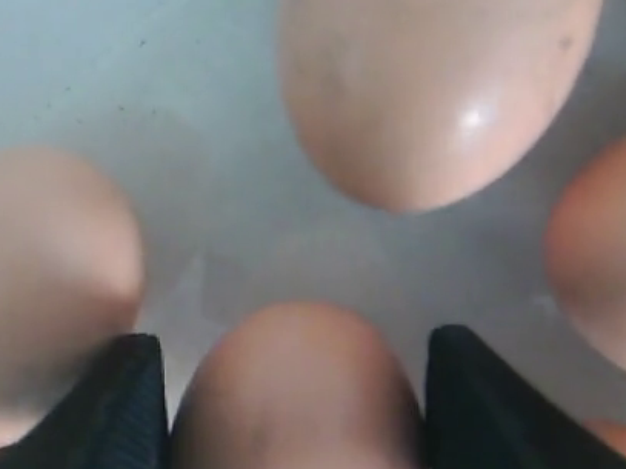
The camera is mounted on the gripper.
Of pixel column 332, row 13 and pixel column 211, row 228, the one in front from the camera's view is pixel column 332, row 13.
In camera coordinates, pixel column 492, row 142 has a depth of 9.3 cm.
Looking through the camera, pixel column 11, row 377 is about 11.1 cm away.
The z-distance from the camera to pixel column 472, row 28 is 8.9 cm.
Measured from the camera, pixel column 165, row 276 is 15.2 cm away.
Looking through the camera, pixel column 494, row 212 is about 14.1 cm away.
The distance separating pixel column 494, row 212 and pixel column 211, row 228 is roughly 5.4 cm.
